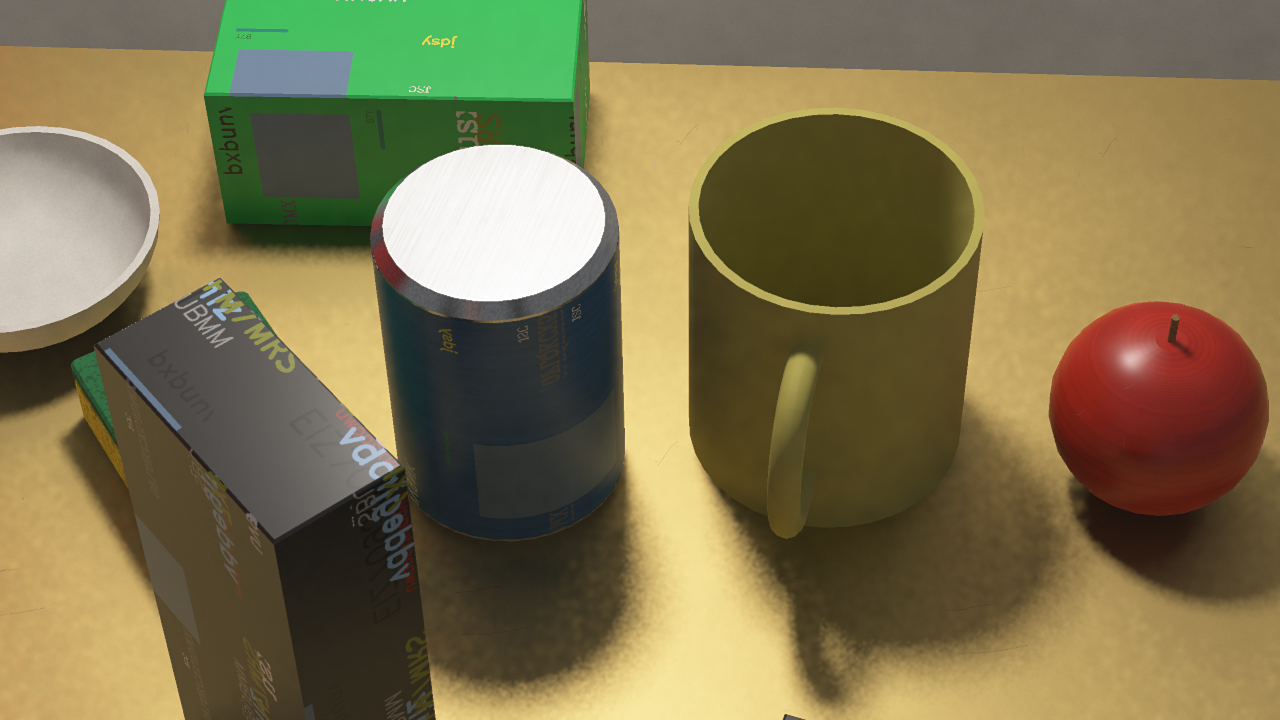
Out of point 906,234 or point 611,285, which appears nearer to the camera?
point 611,285

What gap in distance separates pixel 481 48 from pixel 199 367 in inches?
10.72

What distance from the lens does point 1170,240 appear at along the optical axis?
3.066 feet

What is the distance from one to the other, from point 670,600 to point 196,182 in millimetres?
255

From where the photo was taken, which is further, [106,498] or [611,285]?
[106,498]

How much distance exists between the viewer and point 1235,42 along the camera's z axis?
3.666 ft

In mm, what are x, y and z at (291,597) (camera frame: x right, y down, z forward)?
(-85, 58, 650)

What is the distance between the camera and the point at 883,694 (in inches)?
31.72

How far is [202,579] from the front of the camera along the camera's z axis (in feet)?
2.31

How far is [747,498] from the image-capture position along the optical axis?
0.85 m

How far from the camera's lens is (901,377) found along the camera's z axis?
0.80 m

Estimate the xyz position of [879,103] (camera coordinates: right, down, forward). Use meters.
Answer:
(0.089, -0.095, 0.985)

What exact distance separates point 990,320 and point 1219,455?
0.396ft

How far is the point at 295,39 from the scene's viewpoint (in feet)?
3.01

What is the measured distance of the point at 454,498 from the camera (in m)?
0.83

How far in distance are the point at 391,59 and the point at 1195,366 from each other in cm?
29.3

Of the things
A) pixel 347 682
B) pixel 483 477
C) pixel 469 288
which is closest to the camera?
pixel 347 682
